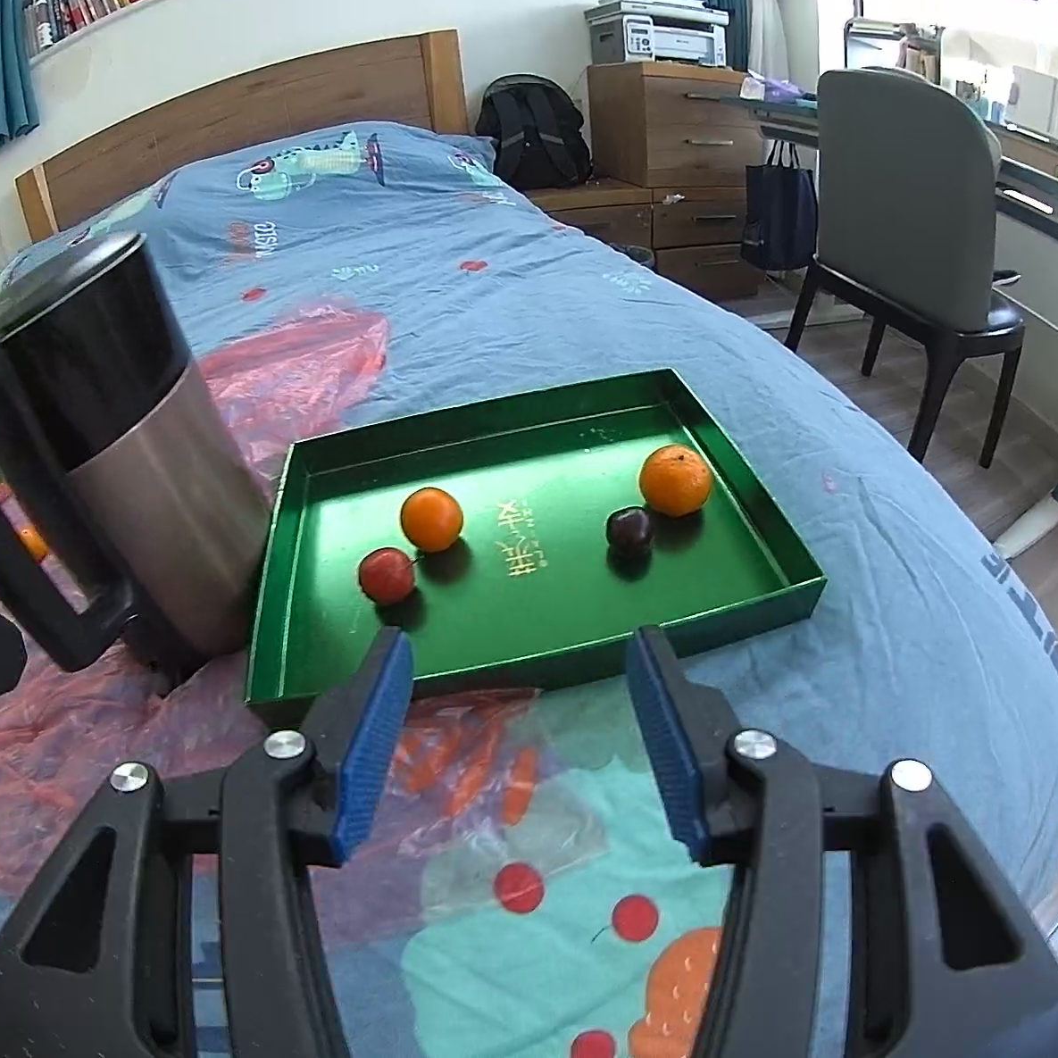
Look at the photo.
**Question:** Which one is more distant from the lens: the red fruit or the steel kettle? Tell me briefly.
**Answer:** the red fruit

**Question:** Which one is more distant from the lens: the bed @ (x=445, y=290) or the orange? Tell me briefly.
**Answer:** the bed

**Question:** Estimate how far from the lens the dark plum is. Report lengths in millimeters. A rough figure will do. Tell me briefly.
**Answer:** Somewhere near 304 millimetres.

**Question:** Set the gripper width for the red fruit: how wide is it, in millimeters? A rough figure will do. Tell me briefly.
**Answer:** Just about 32 millimetres.

